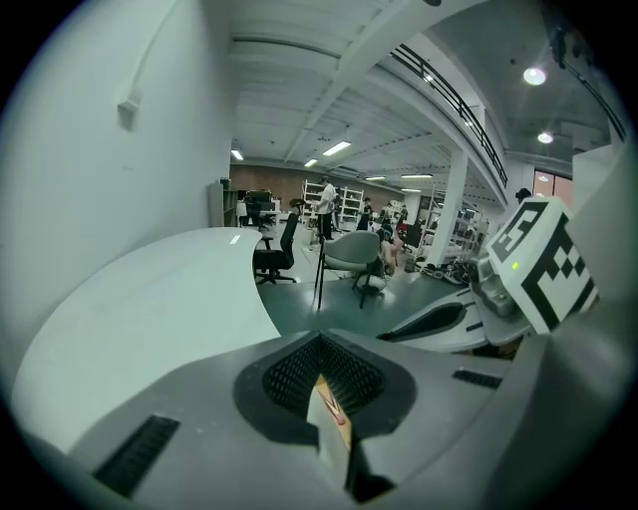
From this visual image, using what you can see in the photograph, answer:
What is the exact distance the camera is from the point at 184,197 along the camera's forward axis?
785mm

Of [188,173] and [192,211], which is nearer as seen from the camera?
[188,173]

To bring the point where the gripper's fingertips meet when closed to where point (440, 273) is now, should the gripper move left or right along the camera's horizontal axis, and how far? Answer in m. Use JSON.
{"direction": "right", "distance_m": 2.234}

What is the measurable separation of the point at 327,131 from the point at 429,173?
3.346 meters

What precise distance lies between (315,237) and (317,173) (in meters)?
2.714

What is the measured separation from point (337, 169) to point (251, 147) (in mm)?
2992

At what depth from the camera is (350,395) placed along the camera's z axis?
66 millimetres

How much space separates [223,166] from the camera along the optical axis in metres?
1.545

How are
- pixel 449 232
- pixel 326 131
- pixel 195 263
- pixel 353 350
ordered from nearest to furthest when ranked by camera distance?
pixel 353 350
pixel 195 263
pixel 449 232
pixel 326 131

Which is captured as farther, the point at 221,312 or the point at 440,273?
the point at 440,273

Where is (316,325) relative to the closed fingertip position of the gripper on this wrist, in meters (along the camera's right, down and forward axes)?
(-0.009, 0.516, 1.100)

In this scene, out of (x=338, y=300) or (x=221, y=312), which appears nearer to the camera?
(x=221, y=312)

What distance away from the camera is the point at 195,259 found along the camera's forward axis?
1.337ft

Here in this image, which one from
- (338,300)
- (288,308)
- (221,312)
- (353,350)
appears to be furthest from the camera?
(338,300)

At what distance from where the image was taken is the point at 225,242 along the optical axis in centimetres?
58.3

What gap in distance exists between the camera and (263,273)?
2.113 m

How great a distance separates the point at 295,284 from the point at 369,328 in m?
0.937

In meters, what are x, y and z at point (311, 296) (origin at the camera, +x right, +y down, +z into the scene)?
(-0.055, 0.411, 1.575)

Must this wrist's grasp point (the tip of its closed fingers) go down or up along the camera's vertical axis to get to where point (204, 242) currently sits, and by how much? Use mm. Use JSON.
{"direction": "up", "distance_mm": 118}

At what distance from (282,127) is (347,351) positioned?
403.9 cm

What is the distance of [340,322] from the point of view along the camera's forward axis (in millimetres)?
1274

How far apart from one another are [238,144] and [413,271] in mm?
5922

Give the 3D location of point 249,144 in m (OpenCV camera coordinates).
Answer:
(-2.023, -3.429, 3.720)

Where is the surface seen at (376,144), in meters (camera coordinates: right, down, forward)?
(1.534, -2.914, 3.202)

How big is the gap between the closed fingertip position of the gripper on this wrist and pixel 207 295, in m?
0.292

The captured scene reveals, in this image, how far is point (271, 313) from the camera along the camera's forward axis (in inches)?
49.62

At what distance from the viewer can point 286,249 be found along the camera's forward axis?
72.63 inches
